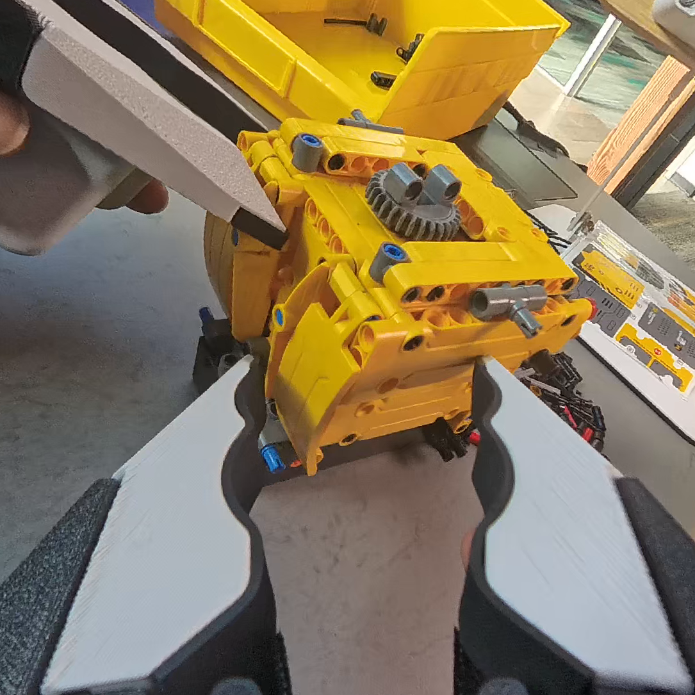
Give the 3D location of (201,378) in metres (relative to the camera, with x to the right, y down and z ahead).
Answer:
(-0.054, 0.013, 0.199)

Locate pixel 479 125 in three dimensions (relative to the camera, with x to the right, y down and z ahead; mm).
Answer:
(132, -210, 526)

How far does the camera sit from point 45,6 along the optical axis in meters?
0.124

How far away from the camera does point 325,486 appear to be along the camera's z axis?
199 millimetres

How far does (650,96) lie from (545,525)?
2.725 m

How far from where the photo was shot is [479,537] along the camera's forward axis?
77 mm

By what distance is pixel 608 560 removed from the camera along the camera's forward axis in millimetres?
71

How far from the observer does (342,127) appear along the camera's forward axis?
168 millimetres

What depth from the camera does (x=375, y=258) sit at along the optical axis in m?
0.129

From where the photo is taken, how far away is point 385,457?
0.219 metres

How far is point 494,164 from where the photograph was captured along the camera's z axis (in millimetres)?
490

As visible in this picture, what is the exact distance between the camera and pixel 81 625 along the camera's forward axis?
6.4cm

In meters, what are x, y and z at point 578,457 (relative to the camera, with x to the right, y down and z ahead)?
(0.044, 0.021, 0.092)
